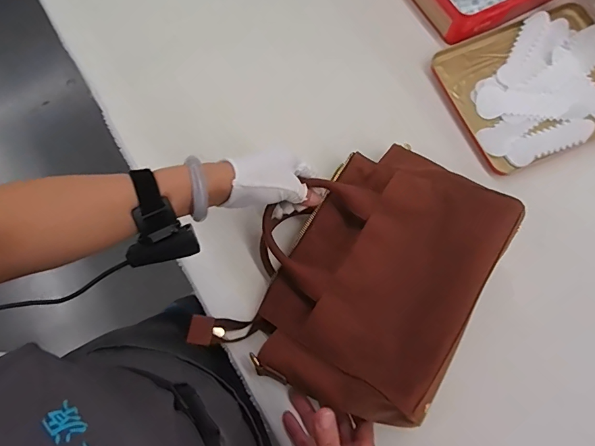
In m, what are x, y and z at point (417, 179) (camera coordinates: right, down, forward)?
(0.136, -0.050, 0.455)

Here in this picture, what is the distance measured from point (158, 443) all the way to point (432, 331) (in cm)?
24.9

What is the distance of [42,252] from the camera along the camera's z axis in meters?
0.333

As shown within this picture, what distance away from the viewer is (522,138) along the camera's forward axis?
1.758 ft

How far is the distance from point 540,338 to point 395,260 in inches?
11.29

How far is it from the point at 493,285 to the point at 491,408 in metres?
0.169

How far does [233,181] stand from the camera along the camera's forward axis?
39.2 centimetres

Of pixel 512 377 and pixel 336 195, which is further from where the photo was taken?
pixel 512 377

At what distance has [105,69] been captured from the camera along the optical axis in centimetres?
59.5

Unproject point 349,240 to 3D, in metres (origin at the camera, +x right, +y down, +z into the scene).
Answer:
(0.061, 0.021, 0.472)

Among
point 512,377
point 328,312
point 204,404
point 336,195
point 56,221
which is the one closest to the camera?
point 56,221

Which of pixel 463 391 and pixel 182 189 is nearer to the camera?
pixel 182 189

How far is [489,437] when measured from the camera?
1.704ft

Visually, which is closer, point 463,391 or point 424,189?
point 424,189

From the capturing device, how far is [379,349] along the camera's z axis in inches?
15.31

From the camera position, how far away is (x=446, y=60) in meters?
0.571

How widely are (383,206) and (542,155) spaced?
0.248 meters

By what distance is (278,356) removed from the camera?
1.414ft

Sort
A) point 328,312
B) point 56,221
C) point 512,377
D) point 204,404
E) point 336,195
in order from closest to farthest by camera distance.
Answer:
point 56,221 < point 204,404 < point 328,312 < point 336,195 < point 512,377

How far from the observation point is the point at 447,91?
56.1 centimetres

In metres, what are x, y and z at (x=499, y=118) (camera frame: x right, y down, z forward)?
(0.276, -0.143, 0.547)

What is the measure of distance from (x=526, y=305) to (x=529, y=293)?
17 millimetres

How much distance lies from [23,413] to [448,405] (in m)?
0.542
